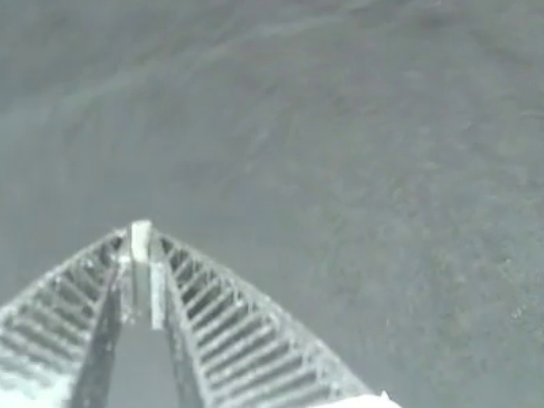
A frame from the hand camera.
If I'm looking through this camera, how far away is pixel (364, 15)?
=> 19.7 cm
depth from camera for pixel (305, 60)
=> 19.9 cm
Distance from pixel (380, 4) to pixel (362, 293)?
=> 9.6 cm
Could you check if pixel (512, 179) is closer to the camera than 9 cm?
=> no
